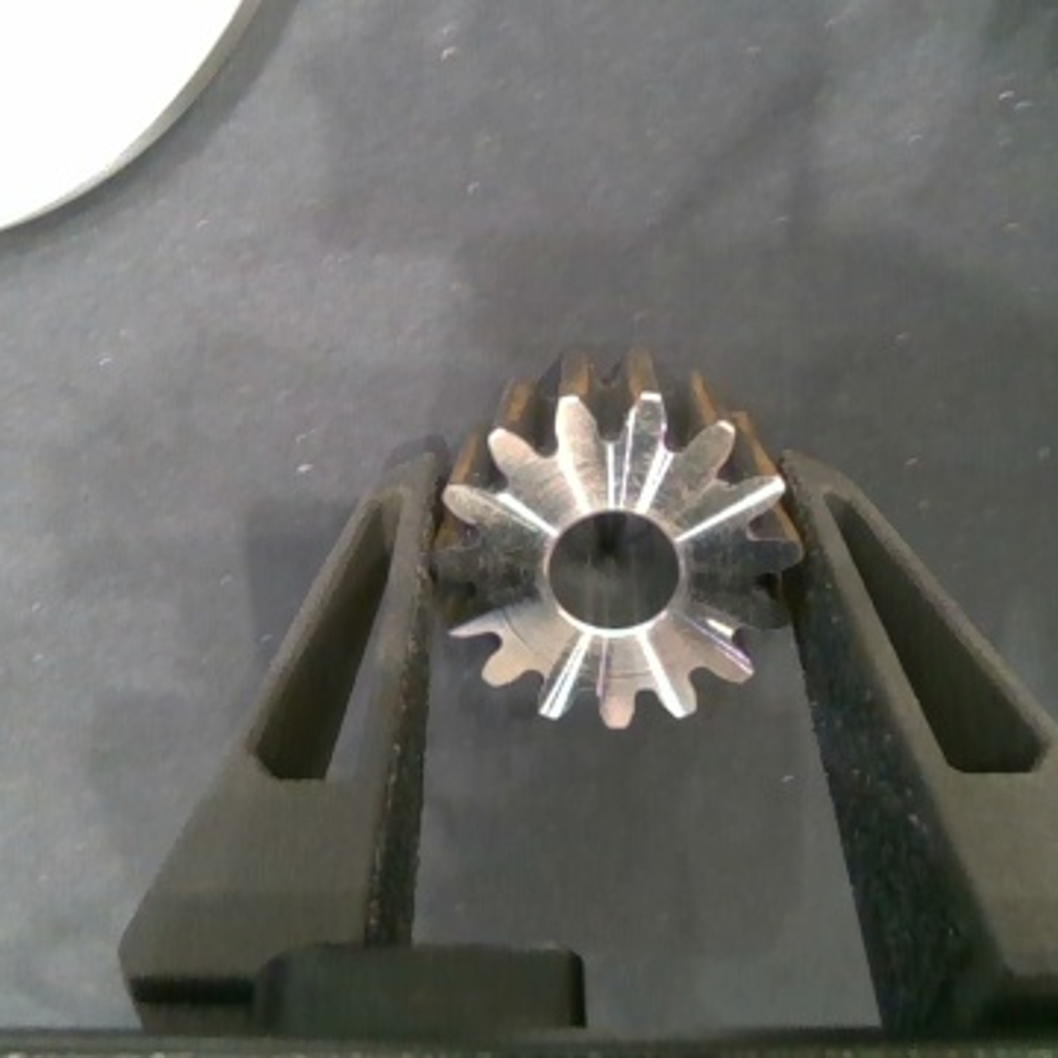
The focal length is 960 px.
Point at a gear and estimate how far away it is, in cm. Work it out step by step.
Location: (609, 495)
Endpoints: (484, 566), (798, 545)
Size in the image = √((798 − 484)² + (566 − 545)²) = 315 px
True size ≈ 3.5 cm
Distance = focal length × true size / size in the image = 960 × 3.5 / 315 = 10.7 cm
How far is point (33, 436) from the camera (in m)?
0.135
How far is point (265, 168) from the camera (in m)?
0.119
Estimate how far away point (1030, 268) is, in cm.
11.5
